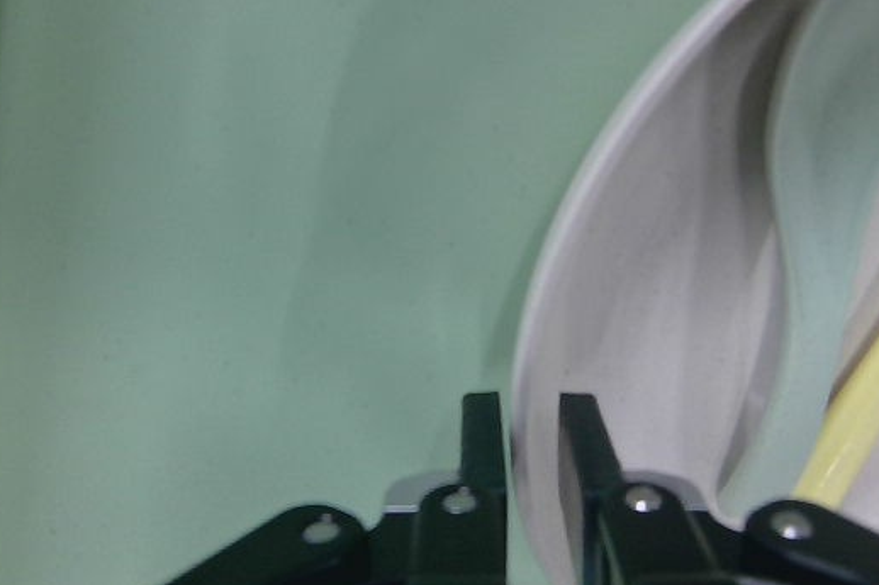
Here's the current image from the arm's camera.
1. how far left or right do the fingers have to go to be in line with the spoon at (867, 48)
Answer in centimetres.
right: 7.0
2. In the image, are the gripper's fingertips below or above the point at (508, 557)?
above
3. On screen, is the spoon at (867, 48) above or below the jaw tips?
above
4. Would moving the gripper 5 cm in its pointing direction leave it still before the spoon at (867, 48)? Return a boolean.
false
